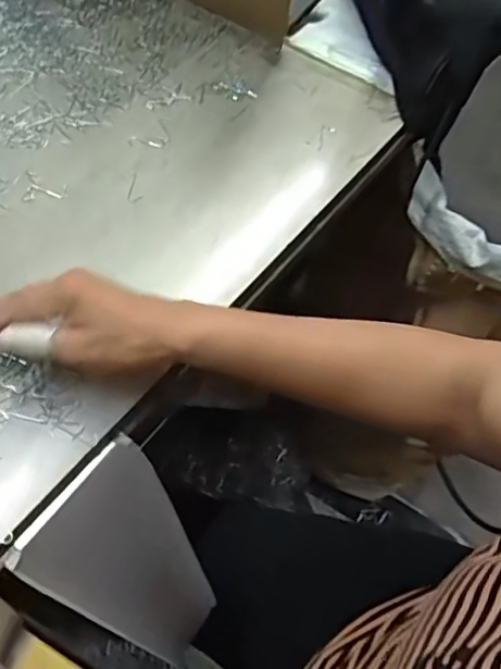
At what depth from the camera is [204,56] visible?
0.66m

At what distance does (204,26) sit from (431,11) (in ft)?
0.77

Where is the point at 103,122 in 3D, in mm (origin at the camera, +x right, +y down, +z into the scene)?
(-147, -210, 597)

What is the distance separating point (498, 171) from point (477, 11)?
0.38 meters

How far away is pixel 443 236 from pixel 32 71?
477 millimetres

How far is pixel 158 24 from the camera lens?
27.18 inches

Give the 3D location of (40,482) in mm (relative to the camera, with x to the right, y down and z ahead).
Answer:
(-144, 101, 409)

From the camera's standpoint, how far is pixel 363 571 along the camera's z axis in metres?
0.60

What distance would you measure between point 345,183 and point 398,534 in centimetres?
33.7

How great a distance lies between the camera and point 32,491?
406 mm

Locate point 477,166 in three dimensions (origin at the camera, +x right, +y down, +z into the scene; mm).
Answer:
(330, -254, 1010)

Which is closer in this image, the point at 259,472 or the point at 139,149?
the point at 139,149

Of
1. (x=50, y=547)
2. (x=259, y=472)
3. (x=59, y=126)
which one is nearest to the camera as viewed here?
(x=50, y=547)

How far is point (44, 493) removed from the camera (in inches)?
16.02

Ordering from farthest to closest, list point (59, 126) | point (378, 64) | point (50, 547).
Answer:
point (378, 64)
point (59, 126)
point (50, 547)

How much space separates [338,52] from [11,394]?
0.52m

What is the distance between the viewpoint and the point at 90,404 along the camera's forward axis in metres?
0.43

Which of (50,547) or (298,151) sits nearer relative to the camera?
(50,547)

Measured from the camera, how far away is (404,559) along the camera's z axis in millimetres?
614

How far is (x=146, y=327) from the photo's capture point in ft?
1.31

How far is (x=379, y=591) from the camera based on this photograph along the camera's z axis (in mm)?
595

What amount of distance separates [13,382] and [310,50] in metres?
0.50

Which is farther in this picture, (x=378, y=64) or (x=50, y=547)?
(x=378, y=64)
